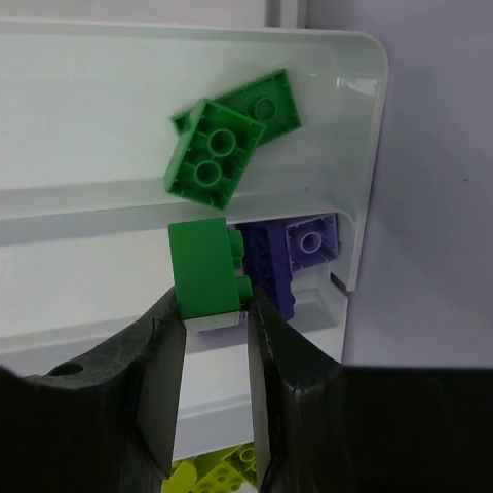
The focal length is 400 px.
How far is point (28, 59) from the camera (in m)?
0.180
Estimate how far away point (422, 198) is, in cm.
17.9
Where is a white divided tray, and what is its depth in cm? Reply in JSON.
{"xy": [34, 134], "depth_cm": 19.2}
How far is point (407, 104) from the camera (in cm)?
18.1
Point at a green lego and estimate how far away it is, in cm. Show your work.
Position in the image: (219, 139)
Edges: (195, 200), (231, 110)
Apparent size = sqrt((231 - 195)^2 + (200 - 110)^2) = 97 px
True size ≈ 4.5 cm
Distance = focal length * true size / apparent size = 400 * 4.5 / 97 = 18.6 cm
